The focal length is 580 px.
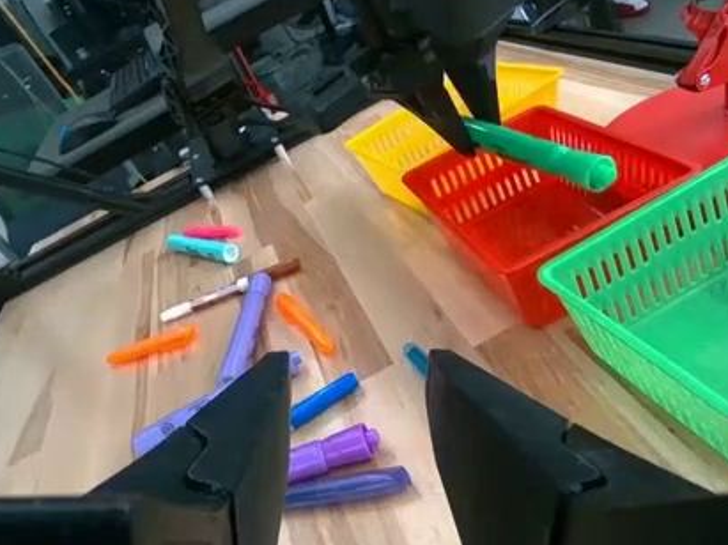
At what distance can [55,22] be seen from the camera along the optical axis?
283.0cm

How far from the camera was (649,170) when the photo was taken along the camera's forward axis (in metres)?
0.33

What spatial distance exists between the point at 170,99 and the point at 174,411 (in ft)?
1.41

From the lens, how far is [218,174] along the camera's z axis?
71.8 cm

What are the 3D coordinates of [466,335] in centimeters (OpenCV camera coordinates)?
(6.0, 3.8, 34.8)

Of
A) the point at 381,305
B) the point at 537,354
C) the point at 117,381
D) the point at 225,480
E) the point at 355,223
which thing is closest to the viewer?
the point at 225,480

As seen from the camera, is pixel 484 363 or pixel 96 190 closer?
pixel 484 363

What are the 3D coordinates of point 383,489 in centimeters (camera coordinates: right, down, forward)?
(0.9, 10.4, 27.6)

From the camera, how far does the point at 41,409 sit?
465 millimetres

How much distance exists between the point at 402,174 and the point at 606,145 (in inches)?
5.79

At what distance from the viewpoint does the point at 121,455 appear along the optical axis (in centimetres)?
37.7

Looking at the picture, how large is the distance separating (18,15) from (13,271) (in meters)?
2.77

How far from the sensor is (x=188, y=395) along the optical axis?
403 millimetres

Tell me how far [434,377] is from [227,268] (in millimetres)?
463

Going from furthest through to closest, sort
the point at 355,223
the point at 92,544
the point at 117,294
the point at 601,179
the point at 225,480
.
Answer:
1. the point at 117,294
2. the point at 355,223
3. the point at 601,179
4. the point at 225,480
5. the point at 92,544

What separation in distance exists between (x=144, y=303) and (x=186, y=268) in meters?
0.06

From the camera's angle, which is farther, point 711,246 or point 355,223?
point 355,223

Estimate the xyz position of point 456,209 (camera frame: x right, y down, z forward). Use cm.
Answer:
(6.6, -4.6, 42.8)

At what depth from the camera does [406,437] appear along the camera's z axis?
303 mm

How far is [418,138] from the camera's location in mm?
532

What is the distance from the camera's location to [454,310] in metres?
0.37

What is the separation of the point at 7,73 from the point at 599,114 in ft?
9.28

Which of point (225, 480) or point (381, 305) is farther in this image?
point (381, 305)
